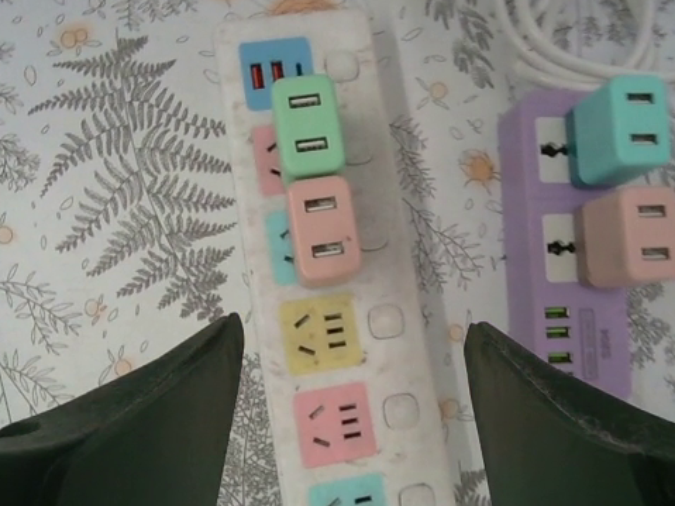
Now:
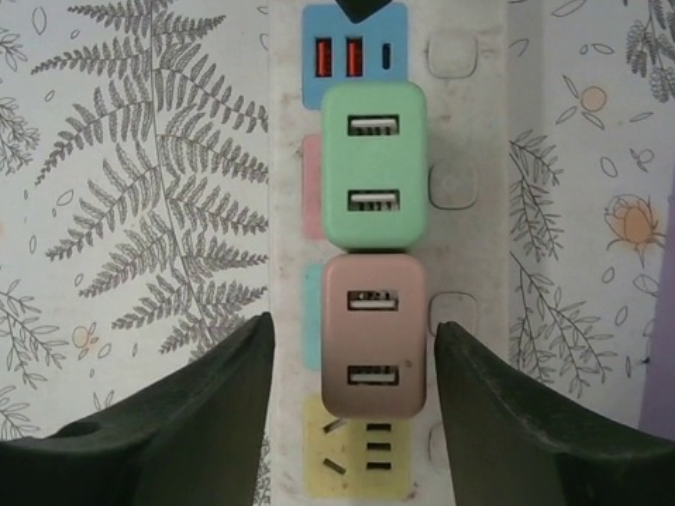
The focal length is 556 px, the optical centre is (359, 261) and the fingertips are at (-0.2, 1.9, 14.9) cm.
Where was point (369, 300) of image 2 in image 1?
[318, 205]
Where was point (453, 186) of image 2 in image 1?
[356, 149]
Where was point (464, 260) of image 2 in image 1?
[372, 195]
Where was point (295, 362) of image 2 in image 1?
[268, 281]
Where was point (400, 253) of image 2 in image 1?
[333, 175]
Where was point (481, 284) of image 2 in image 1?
[385, 210]
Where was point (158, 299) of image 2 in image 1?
[151, 268]
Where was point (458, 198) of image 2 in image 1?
[361, 156]
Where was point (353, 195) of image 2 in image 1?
[298, 143]
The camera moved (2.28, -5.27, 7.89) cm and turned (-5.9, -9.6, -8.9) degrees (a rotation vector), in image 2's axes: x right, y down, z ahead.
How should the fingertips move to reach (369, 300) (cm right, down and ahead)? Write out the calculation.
Match in image 1: (318, 205)
Lens distortion: small
With the camera's turn undone = (318, 205) rotated by (5.9, 9.6, 8.9) degrees = (425, 148)
Disparity in y = 148 − 300 = -152 px
Pixels from centre = 148 − 261 = -113 px
Depth = (focal length × move down − pixels from centre × move ahead) ÷ disparity = (556 × (-5.27) − (-113) × 7.89) ÷ (-152) = (-2930.12 − (-891.57)) ÷ (-152) = -2038.55 ÷ (-152) = 13.4 cm
Right of the camera = (x − centre x) × depth ÷ focal length = (369 − 359) × 13.4 ÷ 556 = 0.2 cm
Down from the camera = (y − centre y) × depth ÷ focal length = (300 − 261) × 13.4 ÷ 556 = 0.9 cm
Offset = (right, down, depth) − fingertips = (0.2, 0.9, 13.4) − (-0.2, 1.9, 14.9) = (0.4, -1.0, -1.5) cm
Would closing now pinch that exact spot? maybe
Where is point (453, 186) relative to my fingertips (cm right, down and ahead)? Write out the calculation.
Match in image 1: (356, 149)
Lens distortion: small
With the camera's turn undone = (356, 149) rotated by (5.9, 9.6, 8.9) degrees = (474, 94)
Disparity in y = 94 − 186 = -92 px
Pixels from centre = 94 − 261 = -167 px
Depth = (focal length × move down − pixels from centre × move ahead) ÷ disparity = (556 × (-5.27) − (-167) × 7.89) ÷ (-92) = (-2930.12 − (-1317.63)) ÷ (-92) = -1612.49 ÷ (-92) = 17.5 cm
Right of the camera = (x − centre x) × depth ÷ focal length = (453 − 359) × 17.5 ÷ 556 = 3.0 cm
Down from the camera = (y − centre y) × depth ÷ focal length = (186 − 261) × 17.5 ÷ 556 = -2.4 cm
Offset = (right, down, depth) − fingertips = (3.0, -2.4, 17.5) − (-0.2, 1.9, 14.9) = (3.2, -4.3, 2.6) cm
Would closing now pinch that exact spot? no
